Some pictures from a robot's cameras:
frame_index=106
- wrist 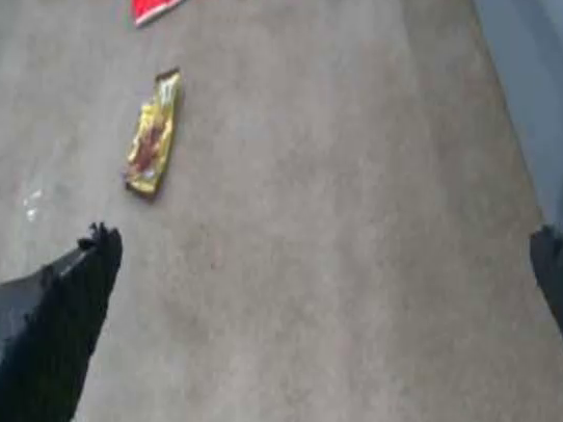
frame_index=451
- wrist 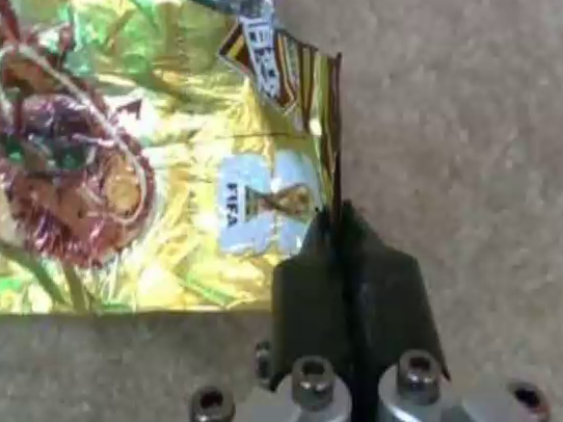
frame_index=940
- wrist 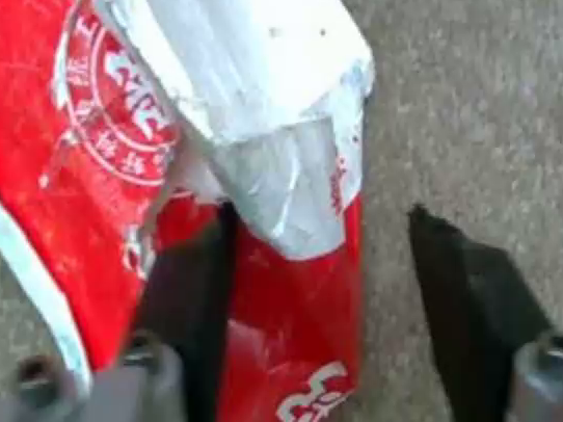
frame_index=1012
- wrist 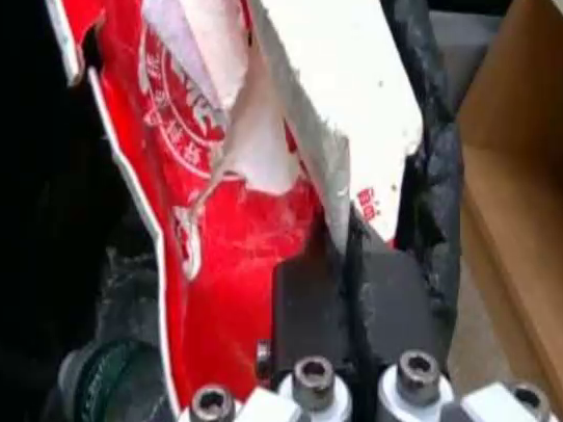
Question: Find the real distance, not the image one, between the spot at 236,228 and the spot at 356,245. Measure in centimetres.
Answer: 3.1cm

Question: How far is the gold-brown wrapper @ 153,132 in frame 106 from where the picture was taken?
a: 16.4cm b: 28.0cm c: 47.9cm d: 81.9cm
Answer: d

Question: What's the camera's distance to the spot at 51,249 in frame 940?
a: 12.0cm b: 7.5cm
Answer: a

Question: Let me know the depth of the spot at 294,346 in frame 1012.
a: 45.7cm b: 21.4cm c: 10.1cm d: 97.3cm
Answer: c

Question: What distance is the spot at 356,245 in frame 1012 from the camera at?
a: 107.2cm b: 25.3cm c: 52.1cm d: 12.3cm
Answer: d

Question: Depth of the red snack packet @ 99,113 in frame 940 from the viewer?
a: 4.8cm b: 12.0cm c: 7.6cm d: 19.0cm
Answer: b

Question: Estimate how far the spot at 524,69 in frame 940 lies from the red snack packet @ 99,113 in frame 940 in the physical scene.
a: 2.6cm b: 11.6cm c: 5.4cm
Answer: b

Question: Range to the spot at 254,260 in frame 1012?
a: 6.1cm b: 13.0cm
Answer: b

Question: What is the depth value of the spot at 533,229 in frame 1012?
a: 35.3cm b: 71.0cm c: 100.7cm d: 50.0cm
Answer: b

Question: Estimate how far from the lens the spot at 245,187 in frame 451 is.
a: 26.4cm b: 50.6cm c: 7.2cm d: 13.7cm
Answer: d

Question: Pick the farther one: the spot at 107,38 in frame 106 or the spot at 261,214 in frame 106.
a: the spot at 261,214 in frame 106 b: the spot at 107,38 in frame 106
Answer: b

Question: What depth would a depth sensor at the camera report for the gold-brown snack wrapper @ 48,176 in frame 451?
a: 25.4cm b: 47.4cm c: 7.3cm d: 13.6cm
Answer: d

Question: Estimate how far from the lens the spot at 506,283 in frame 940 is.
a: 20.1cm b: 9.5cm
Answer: b

